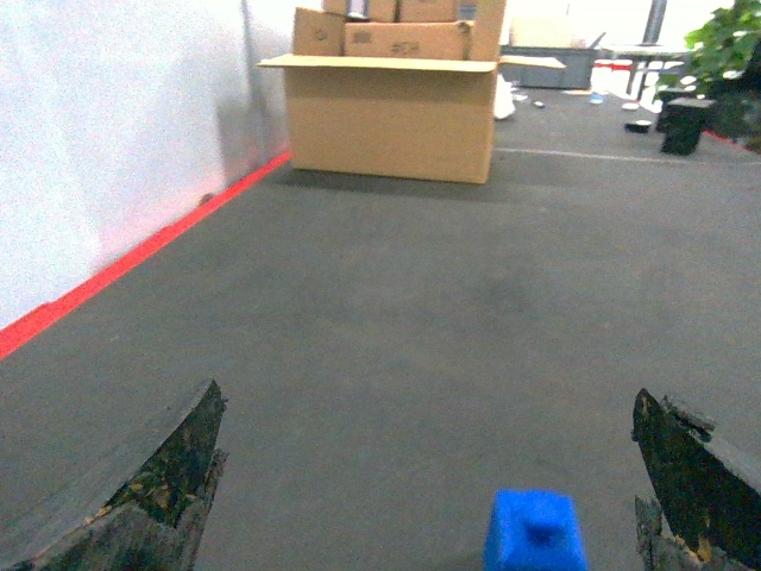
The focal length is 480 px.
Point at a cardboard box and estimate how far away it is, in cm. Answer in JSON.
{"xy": [369, 41], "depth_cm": 99.3}
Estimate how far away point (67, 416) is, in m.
0.44
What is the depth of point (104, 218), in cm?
70.4
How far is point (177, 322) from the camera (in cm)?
57.2
